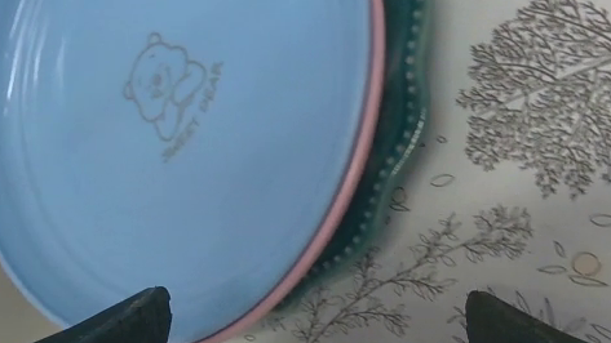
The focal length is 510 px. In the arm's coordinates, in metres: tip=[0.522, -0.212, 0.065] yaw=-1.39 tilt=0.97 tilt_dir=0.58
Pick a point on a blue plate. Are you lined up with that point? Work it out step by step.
Blue plate: at (164, 78)
Where the gripper would land, going straight down: (377, 288)
Offset right in the picture ≈ -0.080 m
Offset up in the picture ≈ 0.082 m
Picture right, in the arm's axes = (cos(yaw), sin(yaw)) = (cos(-1.39), sin(-1.39)) = (0.180, -0.984)
Picture up, in the arm's axes = (-sin(yaw), cos(yaw)) = (0.984, 0.180)
Move = offset right × picture right + offset up × picture up = -0.080 × (0.180, -0.984) + 0.082 × (0.984, 0.180) = (0.066, 0.093) m
Goal = tip + move = (0.522, -0.212) + (0.066, 0.093) = (0.588, -0.119) m
Length of the move = √(0.066² + 0.093²) = 0.114 m
Lined up (within 0.02 m)? 0.114 ≥ 0.02, so no
